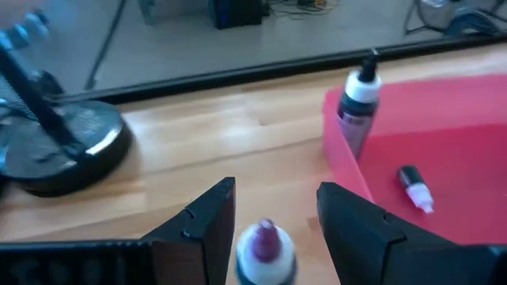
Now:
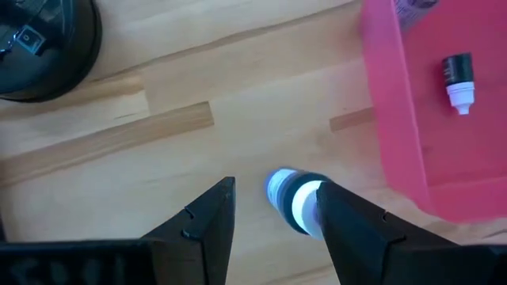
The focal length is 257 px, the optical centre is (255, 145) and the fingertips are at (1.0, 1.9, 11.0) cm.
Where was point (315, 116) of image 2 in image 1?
[293, 214]
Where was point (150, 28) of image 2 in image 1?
[166, 150]
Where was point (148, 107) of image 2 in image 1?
[146, 204]
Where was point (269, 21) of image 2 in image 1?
[256, 148]
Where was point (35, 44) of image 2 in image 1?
[77, 151]
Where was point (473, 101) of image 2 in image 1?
[432, 201]
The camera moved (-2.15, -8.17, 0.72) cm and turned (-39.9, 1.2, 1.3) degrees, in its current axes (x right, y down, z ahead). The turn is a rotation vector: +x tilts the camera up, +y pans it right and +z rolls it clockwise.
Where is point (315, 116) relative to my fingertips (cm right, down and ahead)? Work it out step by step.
Match in image 1: (293, 214)
Lens distortion: small
With the camera's turn undone = (293, 214) rotated by (39.9, -1.2, -1.3) degrees = (289, 25)
Parallax in y = 25 - 116 = -91 px
Pixels from centre = 25 - 145 = -120 px
Depth = (focal length * move down - pixels from centre * move ahead) / parallax = (257 * (-8.17) - (-120) * 0.72) / (-91) = (-2099.69 - (-86.4)) / (-91) = -2013.29 / (-91) = 22.1 cm
Right of the camera = (x - centre x) * depth / focal length = (315 - 255) * 22.1 / 257 = 5.2 cm
Down from the camera = (y - centre y) * depth / focal length = (116 - 145) * 22.1 / 257 = -2.5 cm
Offset = (right, down, depth) - fingertips = (5.2, -2.5, 22.1) - (1.0, 1.9, 11.0) = (4.2, -4.4, 11.1) cm
Would closing now pinch that exact spot? no
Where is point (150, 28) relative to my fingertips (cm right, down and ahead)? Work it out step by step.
Match in image 1: (166, 150)
Lens distortion: small
With the camera's turn undone = (166, 150) rotated by (39.9, -1.2, -1.3) degrees = (131, -59)
Parallax in y = -59 - 28 = -87 px
Pixels from centre = -59 - 145 = -204 px
Depth = (focal length * move down - pixels from centre * move ahead) / parallax = (257 * (-8.17) - (-204) * 0.72) / (-87) = (-2099.69 - (-146.88)) / (-87) = -1952.81 / (-87) = 22.4 cm
Right of the camera = (x - centre x) * depth / focal length = (150 - 255) * 22.4 / 257 = -9.2 cm
Down from the camera = (y - centre y) * depth / focal length = (28 - 145) * 22.4 / 257 = -10.2 cm
Offset = (right, down, depth) - fingertips = (-9.2, -10.2, 22.4) - (1.0, 1.9, 11.0) = (-10.2, -12.1, 11.4) cm
Would closing now pinch that exact spot? no
